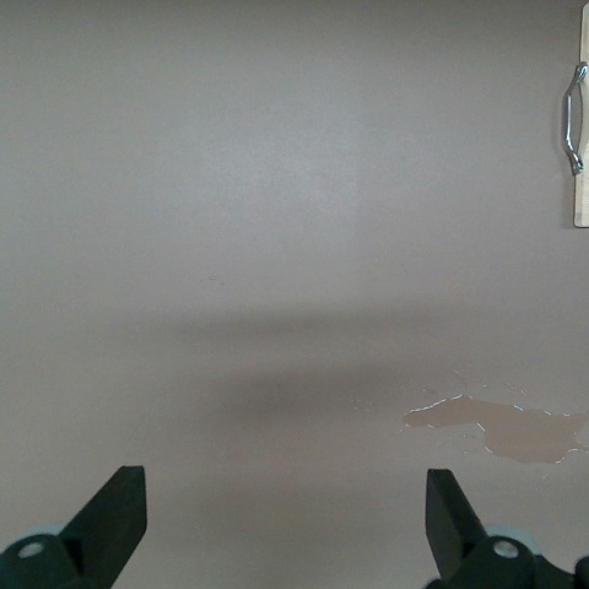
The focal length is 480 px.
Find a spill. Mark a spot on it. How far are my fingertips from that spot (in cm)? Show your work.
Where the fingertips would meet: pixel (288, 479), depth ~ 16.4 cm
Spill: pixel (519, 435), depth ~ 58.0 cm
Ahead = object depth - fingertip depth = 58.0 - 16.4 = 41.6 cm
Right of the fingertips ~ 25.7 cm
Down from the fingertips ~ 10.3 cm
Straight-line distance = sqrt(ahead**2 + right**2 + down**2) = sqrt(41.6**2 + 25.7**2 + 10.3**2) = 50.0 cm
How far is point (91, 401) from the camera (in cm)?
55.5
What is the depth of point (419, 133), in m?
0.524
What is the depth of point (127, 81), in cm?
50.6
